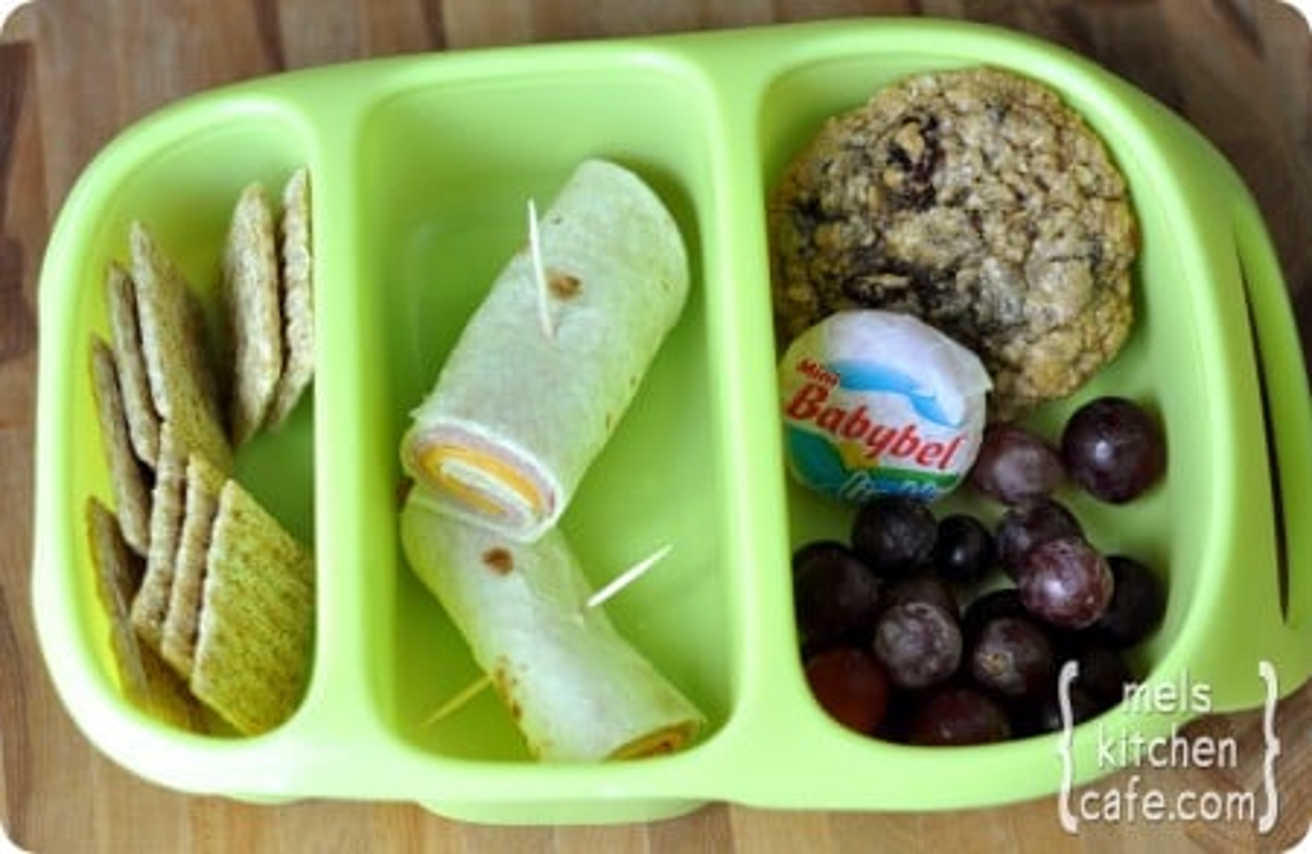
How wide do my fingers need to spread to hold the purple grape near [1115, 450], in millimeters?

About 20 mm

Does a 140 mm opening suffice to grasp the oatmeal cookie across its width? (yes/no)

Yes

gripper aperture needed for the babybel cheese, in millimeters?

About 42 mm

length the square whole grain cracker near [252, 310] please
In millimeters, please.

About 51 mm

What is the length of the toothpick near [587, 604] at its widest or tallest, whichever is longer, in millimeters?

About 60 mm

